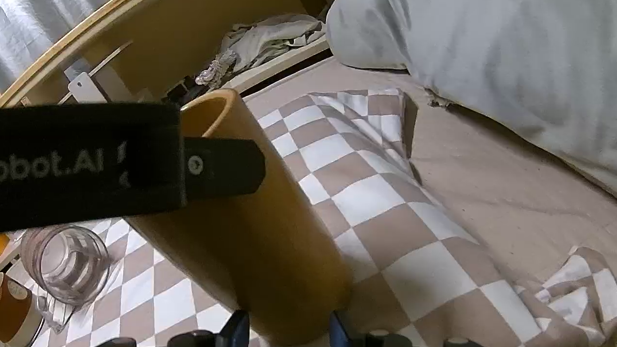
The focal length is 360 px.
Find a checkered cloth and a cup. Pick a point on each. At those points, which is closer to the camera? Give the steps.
Checkered cloth: at (385, 201), depth ≈ 23.0 cm
Cup: at (254, 230), depth ≈ 12.6 cm
Compare the depths: 12.6 < 23.0
Answer: cup
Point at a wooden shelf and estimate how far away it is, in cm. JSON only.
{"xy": [167, 31], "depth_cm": 76.0}
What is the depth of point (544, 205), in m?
0.266
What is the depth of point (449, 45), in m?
0.308
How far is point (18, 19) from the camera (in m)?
0.659
